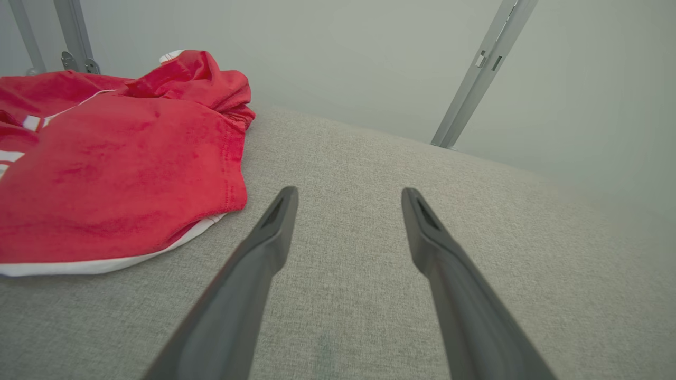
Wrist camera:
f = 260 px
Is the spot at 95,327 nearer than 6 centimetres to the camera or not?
No

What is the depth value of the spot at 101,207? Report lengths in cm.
16.2

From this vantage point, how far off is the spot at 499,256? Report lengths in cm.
25.3

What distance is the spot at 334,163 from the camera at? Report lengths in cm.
31.0

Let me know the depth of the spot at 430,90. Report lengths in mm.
668

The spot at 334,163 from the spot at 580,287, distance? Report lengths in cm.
28.3

